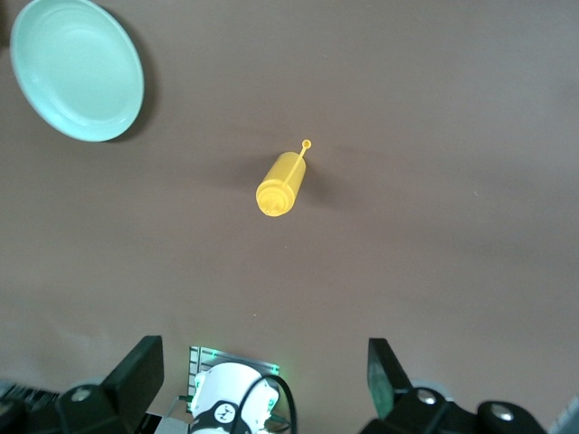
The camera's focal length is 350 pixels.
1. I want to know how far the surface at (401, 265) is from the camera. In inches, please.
23.6 in
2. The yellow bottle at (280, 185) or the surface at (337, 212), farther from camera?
The surface at (337, 212)
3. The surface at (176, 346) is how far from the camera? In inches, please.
29.9 in
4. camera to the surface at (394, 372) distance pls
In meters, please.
0.119 m
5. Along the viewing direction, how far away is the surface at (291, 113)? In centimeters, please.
51.7 cm
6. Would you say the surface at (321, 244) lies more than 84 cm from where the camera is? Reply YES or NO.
NO
